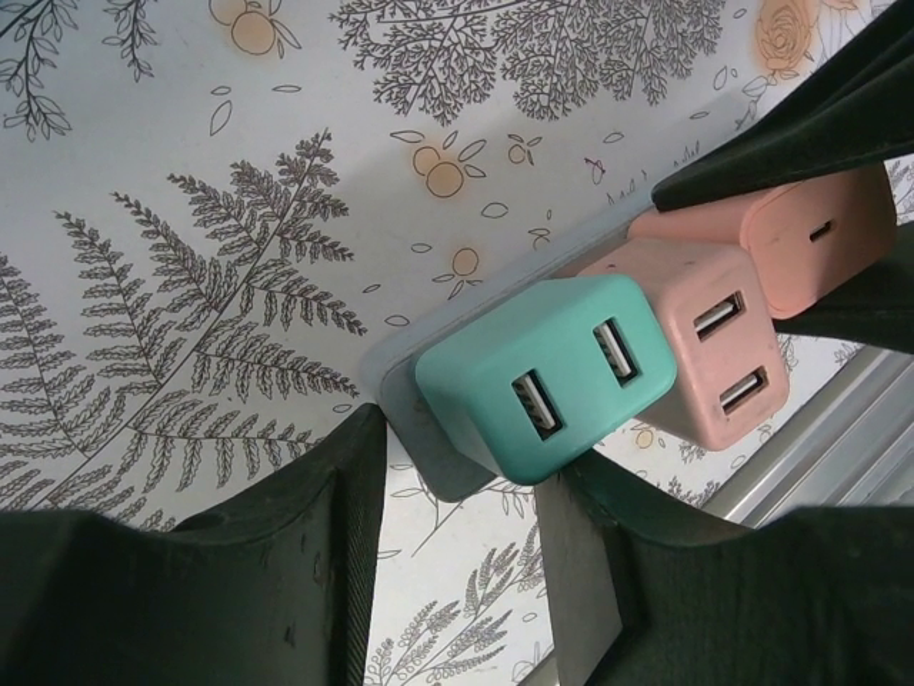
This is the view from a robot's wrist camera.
With pixel x growing to the right, is the x of the power strip @ 400,408 minus the x of the teal plug @ 550,375 negative or positive?
Negative.

Would a hand coming straight in from the right edge of the frame pass the teal plug @ 550,375's horizontal position before reaching the power strip @ 400,408's?
Yes.

